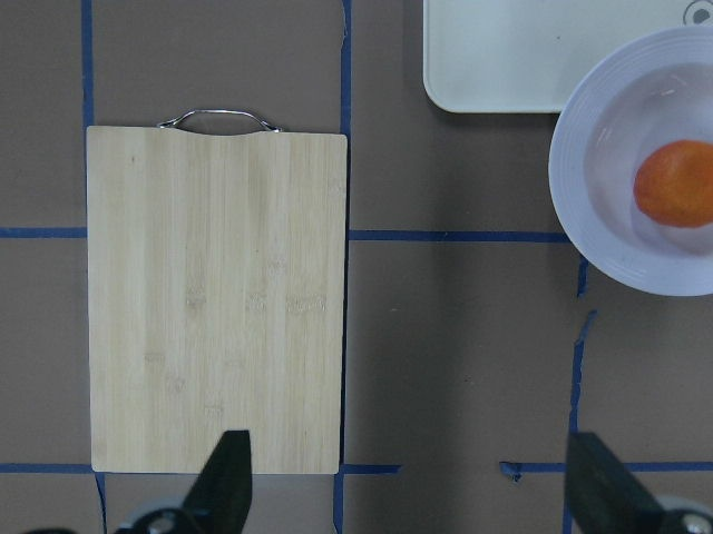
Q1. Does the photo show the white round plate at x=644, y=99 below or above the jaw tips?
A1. above

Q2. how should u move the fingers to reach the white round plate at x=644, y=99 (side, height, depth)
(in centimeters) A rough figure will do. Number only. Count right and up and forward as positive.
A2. +23, +17, +30

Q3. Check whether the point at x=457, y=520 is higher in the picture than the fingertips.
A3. no

